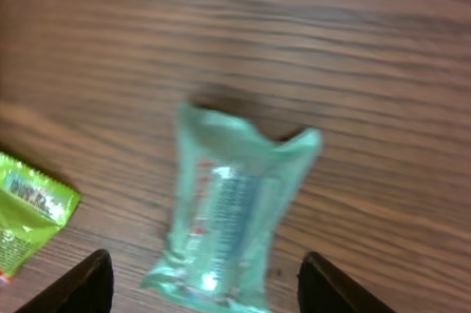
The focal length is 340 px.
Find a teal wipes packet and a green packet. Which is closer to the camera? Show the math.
Teal wipes packet: pixel (243, 171), depth ≈ 17.3 cm
Green packet: pixel (18, 203), depth ≈ 21.9 cm
Depths: 17.3 < 21.9
Answer: teal wipes packet
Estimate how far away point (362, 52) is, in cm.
19.2
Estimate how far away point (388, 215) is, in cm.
21.2
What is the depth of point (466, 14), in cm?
18.3
